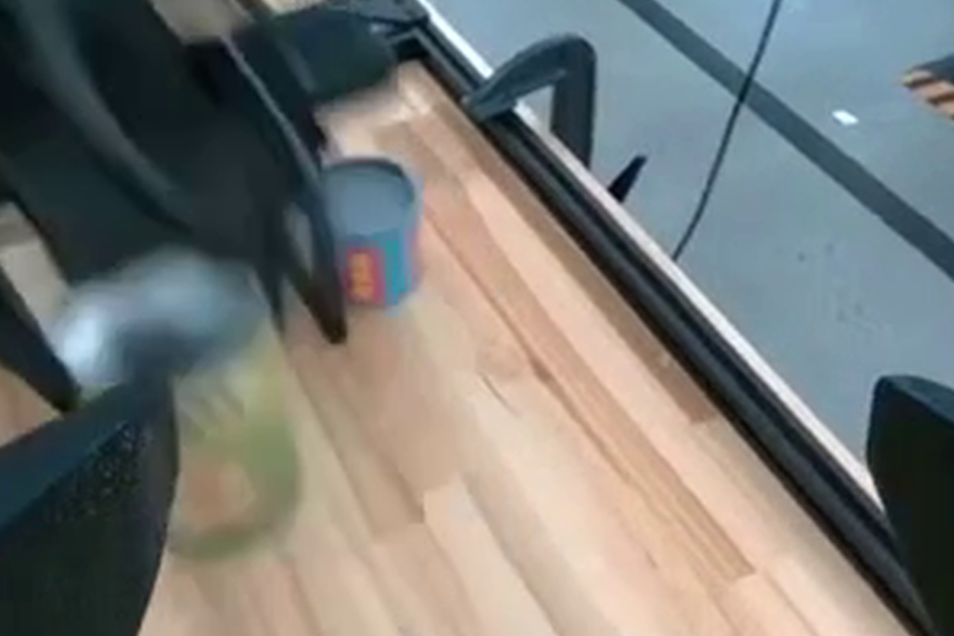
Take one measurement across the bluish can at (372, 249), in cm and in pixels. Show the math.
Real size ≈ 8.1 cm
Edges: (372, 159), (372, 306)
Size in the image = 306 − 159 = 147 px
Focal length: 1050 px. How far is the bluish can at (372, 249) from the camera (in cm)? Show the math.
Depth = focal length × real size ÷ size in the image = 1050 × 8.1 ÷ 147 = 57.9 cm
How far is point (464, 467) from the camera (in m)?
0.504
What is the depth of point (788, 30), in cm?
235.5
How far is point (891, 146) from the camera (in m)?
2.055
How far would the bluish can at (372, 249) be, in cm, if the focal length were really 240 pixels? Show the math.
Depth = focal length × real size ÷ size in the image = 240 × 8.1 ÷ 147 = 13.2 cm
